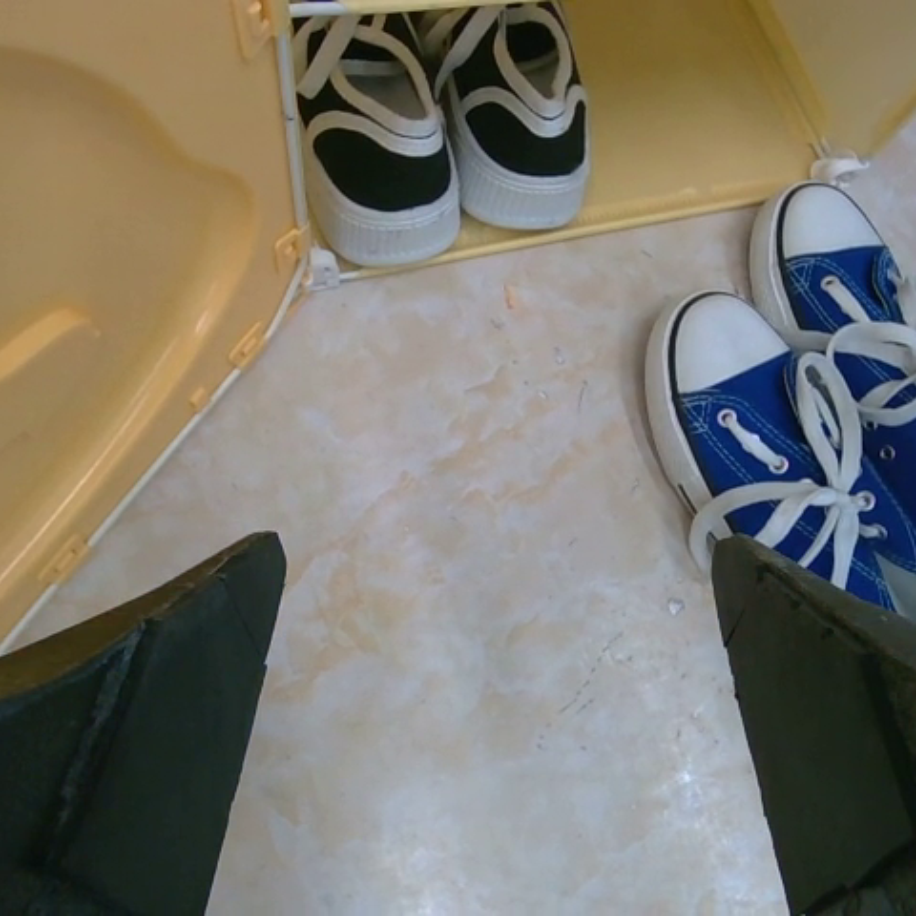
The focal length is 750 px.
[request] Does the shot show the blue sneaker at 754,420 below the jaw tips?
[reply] No.
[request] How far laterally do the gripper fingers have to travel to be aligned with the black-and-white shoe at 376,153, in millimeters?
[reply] 58 millimeters to the left, approximately.
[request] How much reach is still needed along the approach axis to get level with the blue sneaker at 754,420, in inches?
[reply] I'd say 6.9 inches.
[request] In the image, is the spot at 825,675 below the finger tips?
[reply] Yes.
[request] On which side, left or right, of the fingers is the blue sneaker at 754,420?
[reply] Right, I think.
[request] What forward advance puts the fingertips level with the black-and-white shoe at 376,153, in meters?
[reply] Estimated 0.246 meters.
